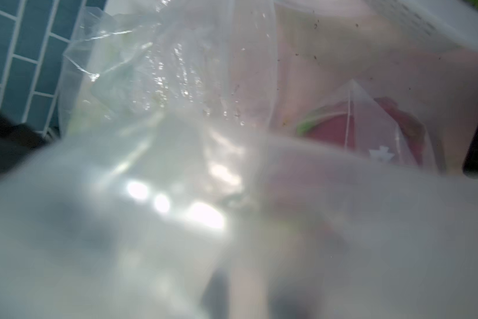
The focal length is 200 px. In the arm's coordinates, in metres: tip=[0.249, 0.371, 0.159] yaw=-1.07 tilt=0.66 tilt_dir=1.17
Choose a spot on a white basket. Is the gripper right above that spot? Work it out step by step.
White basket: at (443, 23)
Spot straight below the gripper: (300, 201)
Gap right in the image ≈ 0.091 m
Gap up in the image ≈ 0.113 m
Image right, in the arm's axes = (cos(yaw), sin(yaw)) = (cos(-1.07), sin(-1.07)) = (0.480, -0.877)
Image up, in the arm's axes = (-sin(yaw), cos(yaw)) = (0.877, 0.480)
Move = gap right · image right + gap up · image up = 0.091 · (0.480, -0.877) + 0.113 · (0.877, 0.480) = (0.143, -0.026) m
Target = tip + move = (0.249, 0.371) + (0.143, -0.026) = (0.392, 0.345) m
Distance to move = √(0.143² + (-0.026)²) = 0.145 m
Lined up (within 0.02 m)? 0.145 ≥ 0.02, so no
